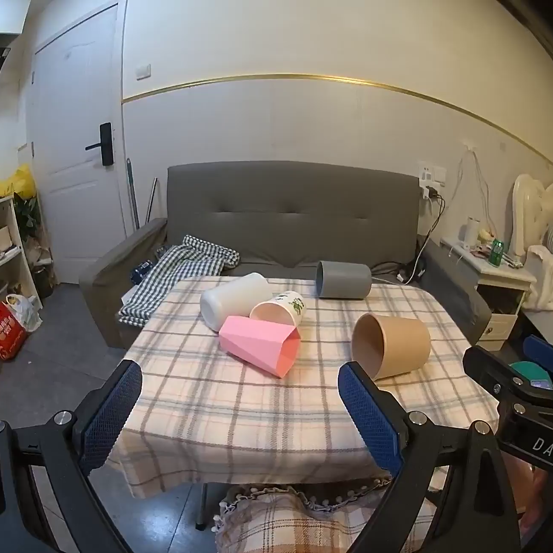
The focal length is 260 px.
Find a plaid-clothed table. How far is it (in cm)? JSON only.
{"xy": [249, 426], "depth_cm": 26.3}
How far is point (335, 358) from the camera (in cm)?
35.2
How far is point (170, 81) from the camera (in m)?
0.956
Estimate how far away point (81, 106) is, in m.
1.066
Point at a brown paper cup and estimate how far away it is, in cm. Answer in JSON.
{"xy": [394, 347], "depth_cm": 26.6}
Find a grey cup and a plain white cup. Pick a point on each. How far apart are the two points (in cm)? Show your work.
Grey cup: pixel (345, 279), depth: about 46.2 cm
Plain white cup: pixel (234, 298), depth: about 39.5 cm
Offset in the image plane: about 20.7 cm
Depth offset = 46.2 - 39.5 = 6.7 cm
Distance = sqrt(offset in the image plane^2 + depth offset^2) = sqrt(20.7^2 + 6.7^2) = 21.8 cm
